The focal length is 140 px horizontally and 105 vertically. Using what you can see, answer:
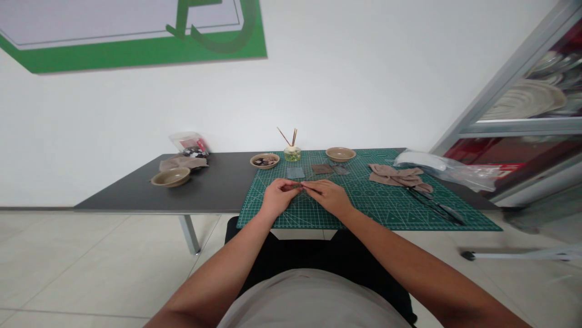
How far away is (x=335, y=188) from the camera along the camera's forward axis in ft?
1.121

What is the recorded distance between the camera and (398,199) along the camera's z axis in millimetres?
390

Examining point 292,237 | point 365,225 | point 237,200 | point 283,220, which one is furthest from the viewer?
point 292,237

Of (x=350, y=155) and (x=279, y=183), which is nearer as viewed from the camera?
(x=279, y=183)

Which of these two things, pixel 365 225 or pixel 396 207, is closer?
pixel 365 225

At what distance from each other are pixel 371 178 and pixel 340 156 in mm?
158

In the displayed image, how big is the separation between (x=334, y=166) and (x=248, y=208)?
0.355 metres

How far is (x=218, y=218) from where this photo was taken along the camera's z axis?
3.742 ft

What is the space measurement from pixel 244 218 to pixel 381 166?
49.5cm

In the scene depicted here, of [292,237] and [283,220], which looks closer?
[283,220]

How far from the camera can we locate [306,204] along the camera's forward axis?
15.44 inches

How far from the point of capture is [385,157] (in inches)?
23.08

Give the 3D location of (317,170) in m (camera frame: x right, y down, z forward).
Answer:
(0.109, 0.029, 0.526)

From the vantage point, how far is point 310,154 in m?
0.641

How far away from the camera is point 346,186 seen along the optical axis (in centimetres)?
44.4

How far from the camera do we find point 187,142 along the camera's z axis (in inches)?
25.76

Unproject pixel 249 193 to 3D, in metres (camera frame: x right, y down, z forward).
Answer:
(-0.122, 0.120, 0.440)

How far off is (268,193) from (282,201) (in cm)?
4.2

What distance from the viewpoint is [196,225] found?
1.080 m

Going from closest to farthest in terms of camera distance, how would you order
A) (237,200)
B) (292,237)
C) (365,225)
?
(365,225), (237,200), (292,237)

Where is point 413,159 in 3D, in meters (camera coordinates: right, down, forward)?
(0.443, -0.023, 0.503)

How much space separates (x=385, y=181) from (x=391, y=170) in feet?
0.188

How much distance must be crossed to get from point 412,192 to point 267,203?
0.409m
